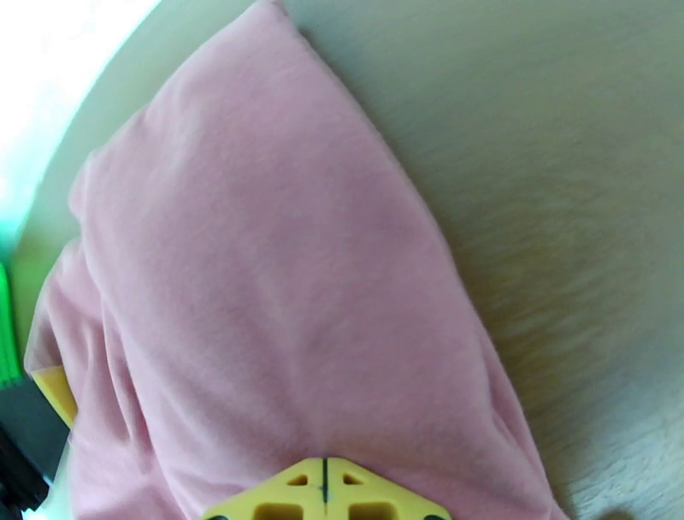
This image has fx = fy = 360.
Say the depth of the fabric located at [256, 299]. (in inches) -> 4in
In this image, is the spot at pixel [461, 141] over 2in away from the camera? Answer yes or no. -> yes
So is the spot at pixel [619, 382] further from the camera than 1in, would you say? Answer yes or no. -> yes
